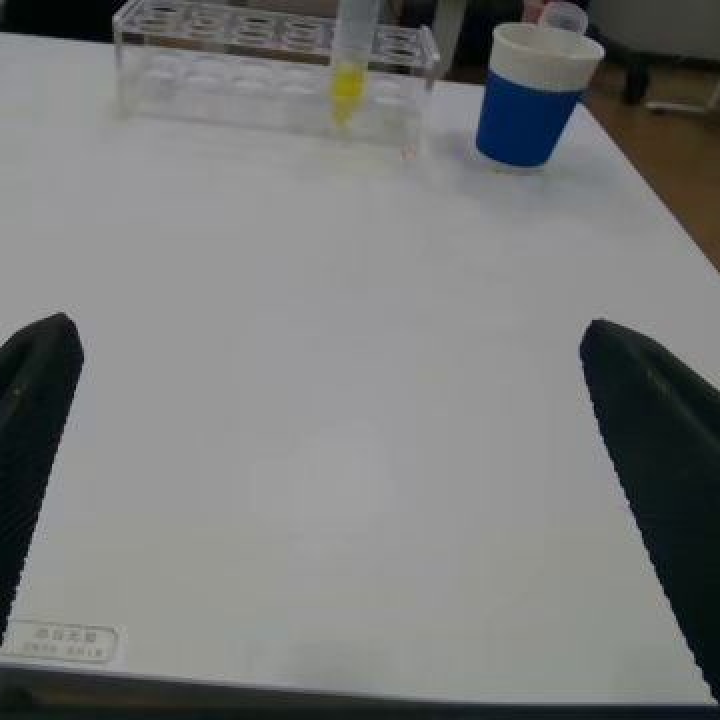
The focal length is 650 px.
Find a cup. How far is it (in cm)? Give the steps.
Position in the image: (539, 79)
Endpoints: (516, 168), (547, 50)
Apparent span = √((547 − 516)² + (168 − 50)²) = 122 px
Physical span ≈ 8.8 cm
Depth = focal length × physical span ÷ apparent span = 650 × 8.8 ÷ 122 = 46.9 cm
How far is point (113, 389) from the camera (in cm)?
30.0
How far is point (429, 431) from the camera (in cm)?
29.8
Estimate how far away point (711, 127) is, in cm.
264.1
